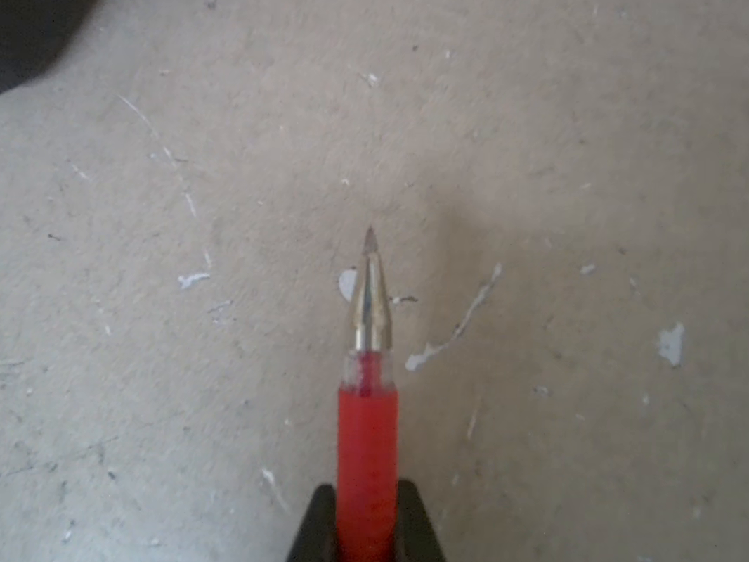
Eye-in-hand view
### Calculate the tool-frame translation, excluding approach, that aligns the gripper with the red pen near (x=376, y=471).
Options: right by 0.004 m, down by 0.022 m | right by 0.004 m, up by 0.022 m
right by 0.004 m, up by 0.022 m

